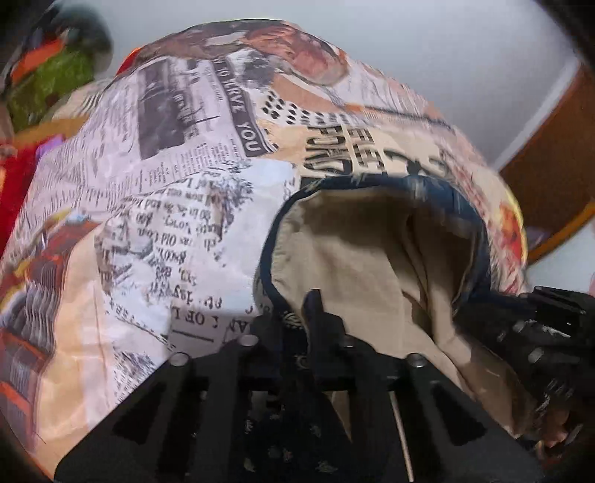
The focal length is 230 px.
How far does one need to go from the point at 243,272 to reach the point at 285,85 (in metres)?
0.267

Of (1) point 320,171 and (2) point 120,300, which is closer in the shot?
(2) point 120,300

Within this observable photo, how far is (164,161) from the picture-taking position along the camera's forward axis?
0.625ft

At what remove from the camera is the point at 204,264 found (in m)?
0.136

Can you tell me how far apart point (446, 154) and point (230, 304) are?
11.59 inches

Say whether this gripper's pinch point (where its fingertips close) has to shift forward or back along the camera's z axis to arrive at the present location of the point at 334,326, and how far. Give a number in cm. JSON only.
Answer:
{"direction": "back", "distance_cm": 4.3}

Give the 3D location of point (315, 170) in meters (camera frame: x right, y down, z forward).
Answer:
(0.013, -0.055, 0.173)

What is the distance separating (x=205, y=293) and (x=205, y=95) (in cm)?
23.3

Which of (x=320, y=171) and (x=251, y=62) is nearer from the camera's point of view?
(x=320, y=171)

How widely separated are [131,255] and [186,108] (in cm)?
18.4

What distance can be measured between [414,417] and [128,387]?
0.177 metres

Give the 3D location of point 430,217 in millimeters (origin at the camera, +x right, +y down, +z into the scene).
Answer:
(83, -14, 126)

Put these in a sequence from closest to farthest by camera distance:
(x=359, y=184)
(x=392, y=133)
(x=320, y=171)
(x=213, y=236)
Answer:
(x=359, y=184)
(x=213, y=236)
(x=320, y=171)
(x=392, y=133)

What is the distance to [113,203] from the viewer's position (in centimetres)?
15.1

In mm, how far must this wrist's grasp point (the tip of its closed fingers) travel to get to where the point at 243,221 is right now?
59

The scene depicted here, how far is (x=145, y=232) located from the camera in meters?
0.130

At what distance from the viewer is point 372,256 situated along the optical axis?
135 mm

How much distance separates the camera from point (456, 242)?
0.127 meters

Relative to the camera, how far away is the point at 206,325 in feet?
0.433

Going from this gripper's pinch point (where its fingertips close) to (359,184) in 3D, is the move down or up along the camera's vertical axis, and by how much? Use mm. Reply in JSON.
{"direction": "up", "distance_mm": 64}

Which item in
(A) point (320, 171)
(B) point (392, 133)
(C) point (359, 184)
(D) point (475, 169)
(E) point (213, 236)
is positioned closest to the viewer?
(C) point (359, 184)

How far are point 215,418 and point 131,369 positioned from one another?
13.1 centimetres

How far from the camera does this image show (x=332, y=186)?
11.6cm

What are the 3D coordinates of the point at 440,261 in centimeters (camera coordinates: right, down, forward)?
(9.9, 1.5, 13.6)

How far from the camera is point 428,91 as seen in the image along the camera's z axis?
1006mm

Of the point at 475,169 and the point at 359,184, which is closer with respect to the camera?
the point at 359,184

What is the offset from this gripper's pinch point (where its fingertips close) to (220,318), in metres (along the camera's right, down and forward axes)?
(-0.049, 0.015, 0.002)
